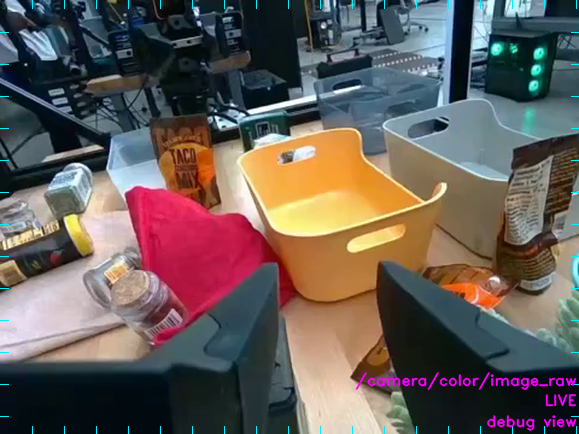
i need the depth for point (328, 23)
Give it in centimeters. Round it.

418 centimetres

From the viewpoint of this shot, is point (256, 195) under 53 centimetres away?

yep

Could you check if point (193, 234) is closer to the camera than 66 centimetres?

yep

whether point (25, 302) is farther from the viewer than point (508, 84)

nope

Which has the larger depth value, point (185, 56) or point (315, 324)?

point (185, 56)

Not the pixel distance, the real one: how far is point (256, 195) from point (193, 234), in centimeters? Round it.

7 centimetres

